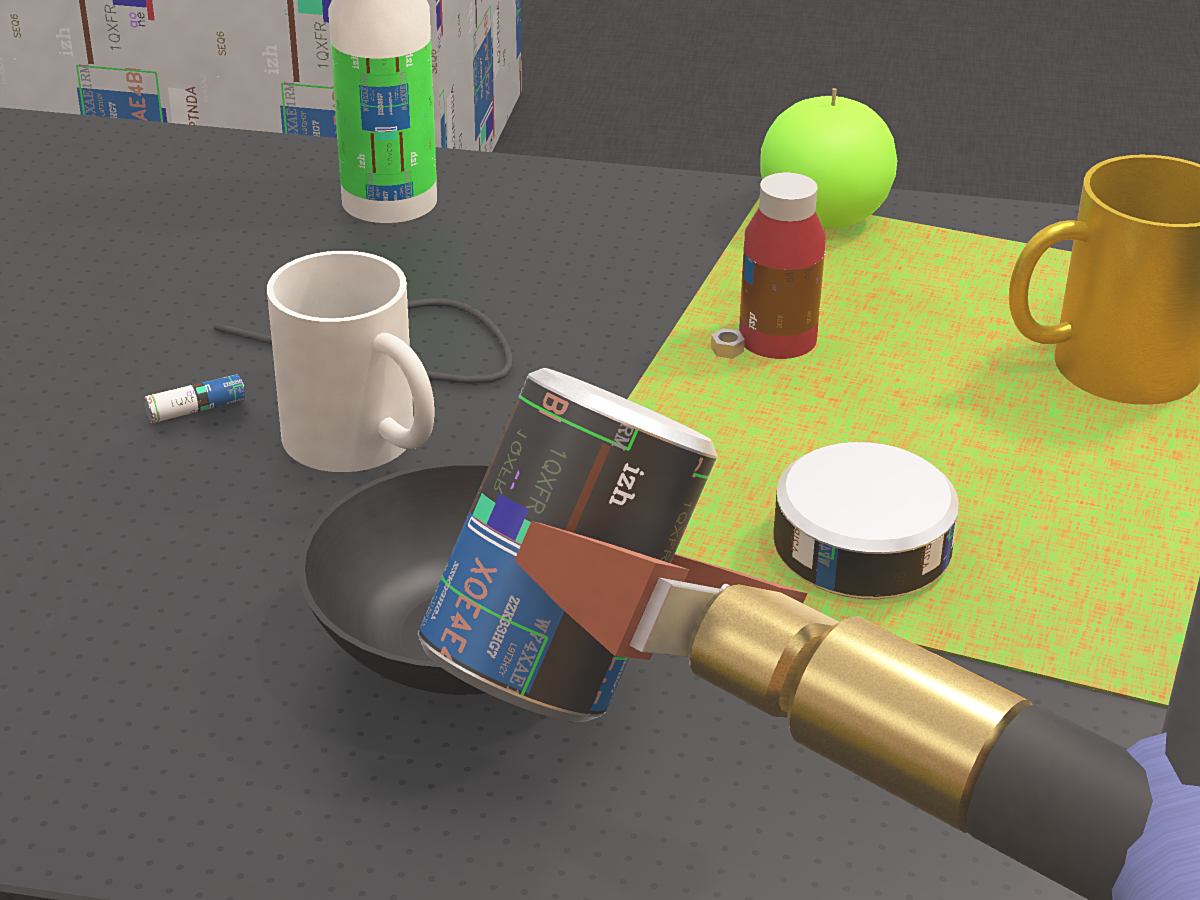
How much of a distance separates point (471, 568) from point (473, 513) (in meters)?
0.02

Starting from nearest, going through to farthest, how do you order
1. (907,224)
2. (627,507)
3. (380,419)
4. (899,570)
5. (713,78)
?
(627,507) → (899,570) → (380,419) → (907,224) → (713,78)

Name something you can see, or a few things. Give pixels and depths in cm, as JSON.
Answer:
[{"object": "mug", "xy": [346, 362], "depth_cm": 97.2}]

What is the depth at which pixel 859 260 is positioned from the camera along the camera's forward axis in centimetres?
118.6

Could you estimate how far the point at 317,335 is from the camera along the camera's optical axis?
3.160 feet

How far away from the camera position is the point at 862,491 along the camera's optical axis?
3.082ft

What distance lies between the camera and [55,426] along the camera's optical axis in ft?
3.41

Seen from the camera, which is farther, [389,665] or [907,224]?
[907,224]

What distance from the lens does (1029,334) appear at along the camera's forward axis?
1064 mm

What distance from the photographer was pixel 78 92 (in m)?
2.73

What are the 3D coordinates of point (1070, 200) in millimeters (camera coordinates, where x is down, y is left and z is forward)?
(-362, -682, 2911)

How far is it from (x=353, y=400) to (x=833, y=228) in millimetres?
367

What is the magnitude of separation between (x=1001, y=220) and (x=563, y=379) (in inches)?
23.62

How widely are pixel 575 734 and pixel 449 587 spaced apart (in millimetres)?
169

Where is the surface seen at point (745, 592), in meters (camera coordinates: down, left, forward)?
(0.047, -0.048, 0.665)

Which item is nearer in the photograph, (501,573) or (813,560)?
(501,573)

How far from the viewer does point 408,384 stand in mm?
1012

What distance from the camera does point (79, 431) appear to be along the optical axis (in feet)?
3.40
